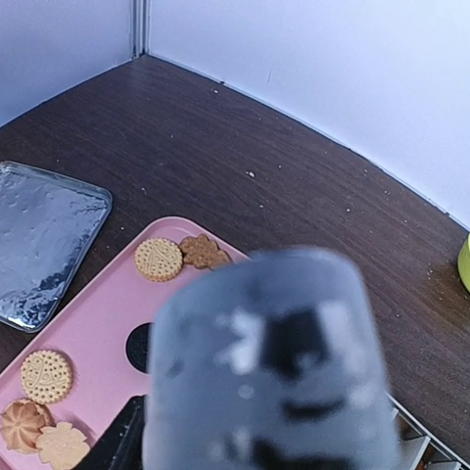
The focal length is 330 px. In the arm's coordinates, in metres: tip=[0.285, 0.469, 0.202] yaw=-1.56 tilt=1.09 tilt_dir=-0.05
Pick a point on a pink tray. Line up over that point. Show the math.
Pink tray: pixel (118, 301)
Where the gripper would land: (186, 439)
Offset right in the image ≈ -0.066 m
Offset up in the image ≈ 0.124 m
Image right, in the arm's axes = (cos(yaw), sin(yaw)) = (cos(-1.56), sin(-1.56)) = (0.011, -1.000)
Image up, in the arm's axes = (-sin(yaw), cos(yaw)) = (1.000, 0.011)
Move = offset right · image right + offset up · image up = -0.066 · (0.011, -1.000) + 0.124 · (1.000, 0.011) = (0.123, 0.067) m
Target = tip + move = (0.285, 0.469) + (0.123, 0.067) = (0.408, 0.536) m
Length of the move = √(0.123² + 0.067²) = 0.140 m
Already lined up (within 0.02 m)? 0.140 ≥ 0.02, so no
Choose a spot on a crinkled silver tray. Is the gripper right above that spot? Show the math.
Crinkled silver tray: pixel (12, 245)
Where the gripper would land: (186, 439)
Offset right in the image ≈ -0.196 m
Offset up in the image ≈ 0.176 m
Image right, in the arm's axes = (cos(yaw), sin(yaw)) = (cos(-1.56), sin(-1.56)) = (0.011, -1.000)
Image up, in the arm's axes = (-sin(yaw), cos(yaw)) = (1.000, 0.011)
Move = offset right · image right + offset up · image up = -0.196 · (0.011, -1.000) + 0.176 · (1.000, 0.011) = (0.174, 0.198) m
Target = tip + move = (0.285, 0.469) + (0.174, 0.198) = (0.459, 0.667) m
Length of the move = √(0.174² + 0.198²) = 0.264 m
Lined up (within 0.02 m)? 0.264 ≥ 0.02, so no
